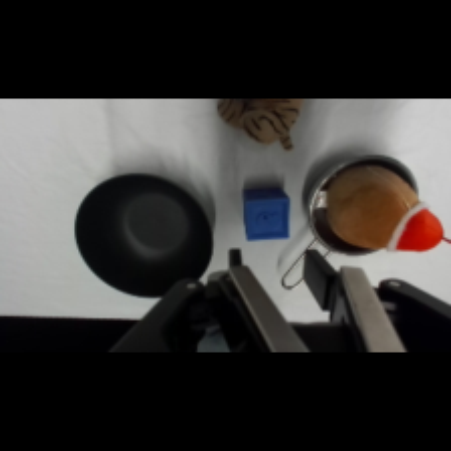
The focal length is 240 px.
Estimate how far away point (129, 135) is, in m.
0.32
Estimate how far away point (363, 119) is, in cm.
31.4
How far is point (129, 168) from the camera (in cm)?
33.9
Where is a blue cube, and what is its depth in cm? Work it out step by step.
Position in the image: (266, 212)
Edges: (244, 213), (288, 213)
Apparent span = 288 - 244 = 44 px
True span ≈ 5.7 cm
Depth = focal length * true span / apparent span = 240 * 5.7 / 44 = 31.1 cm
